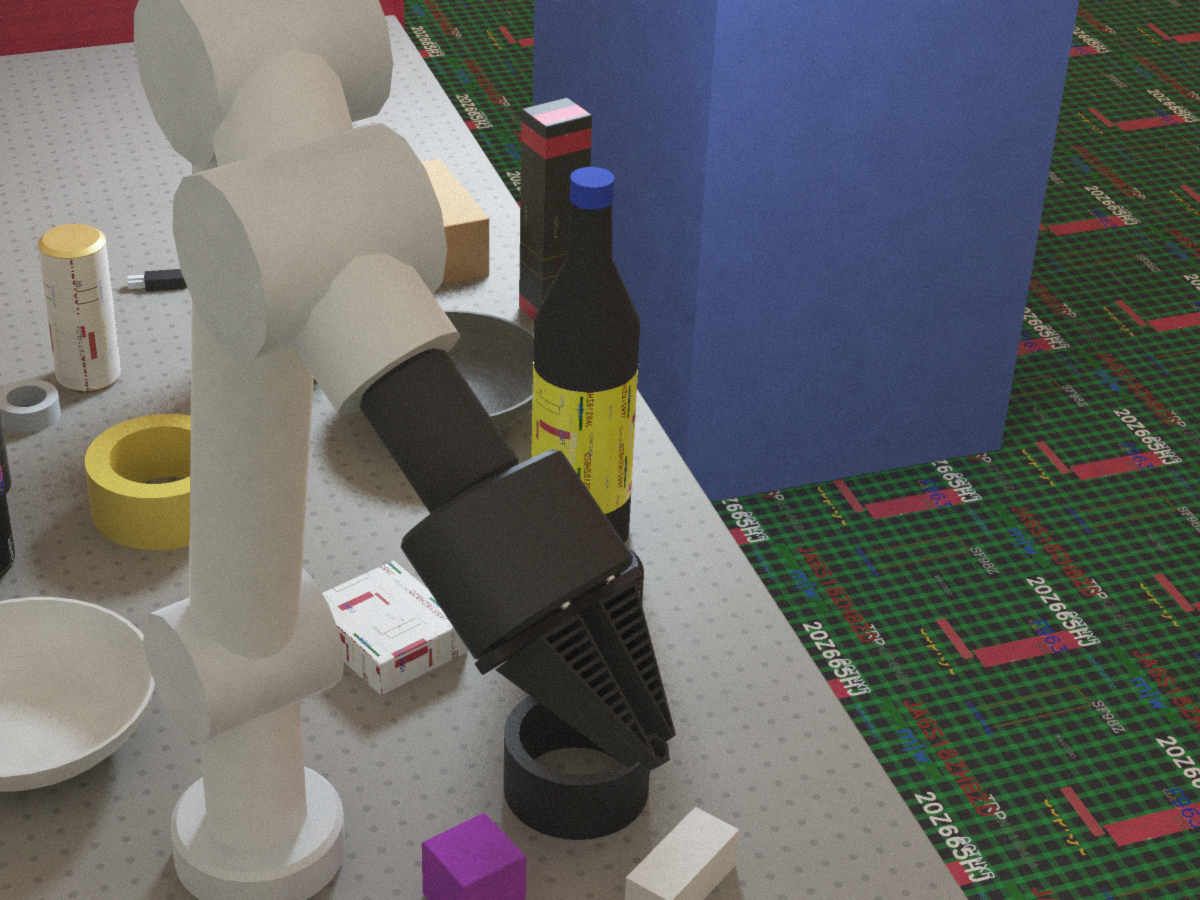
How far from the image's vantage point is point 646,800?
136.3 centimetres

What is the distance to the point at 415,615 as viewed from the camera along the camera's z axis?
146.8 centimetres

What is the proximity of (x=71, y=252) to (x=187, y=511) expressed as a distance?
0.254 metres

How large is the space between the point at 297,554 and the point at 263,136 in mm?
325

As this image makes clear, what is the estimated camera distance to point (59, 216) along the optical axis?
1.978m

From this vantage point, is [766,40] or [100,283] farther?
[766,40]

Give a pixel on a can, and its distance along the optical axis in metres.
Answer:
(79, 307), 1.684 metres

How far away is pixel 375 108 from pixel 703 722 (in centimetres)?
60.5

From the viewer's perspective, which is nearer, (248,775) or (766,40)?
(248,775)

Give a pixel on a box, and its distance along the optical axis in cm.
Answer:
(548, 192), 176.9 cm

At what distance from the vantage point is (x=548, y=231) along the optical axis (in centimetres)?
179.1

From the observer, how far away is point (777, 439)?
318.6 cm

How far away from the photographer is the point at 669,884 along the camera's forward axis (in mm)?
1264

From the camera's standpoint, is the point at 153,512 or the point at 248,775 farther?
the point at 153,512

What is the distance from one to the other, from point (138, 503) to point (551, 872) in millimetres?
446

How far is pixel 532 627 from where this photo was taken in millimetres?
851

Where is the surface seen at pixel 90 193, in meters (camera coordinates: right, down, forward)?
(-0.490, -0.247, 2.017)

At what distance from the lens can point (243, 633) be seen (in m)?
1.165

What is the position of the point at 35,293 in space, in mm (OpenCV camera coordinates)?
(-501, -139, 1862)
